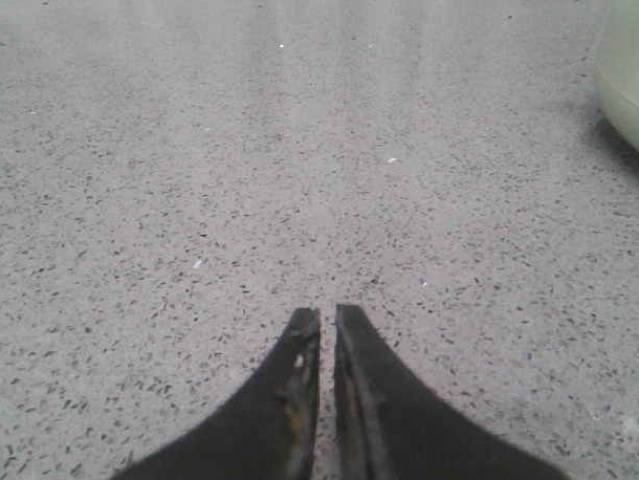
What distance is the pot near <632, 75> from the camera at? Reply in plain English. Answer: 0.24 m, roughly.
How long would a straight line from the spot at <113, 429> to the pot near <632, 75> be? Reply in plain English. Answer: Just about 0.25 m.
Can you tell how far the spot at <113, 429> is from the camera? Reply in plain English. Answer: Close to 0.15 m.
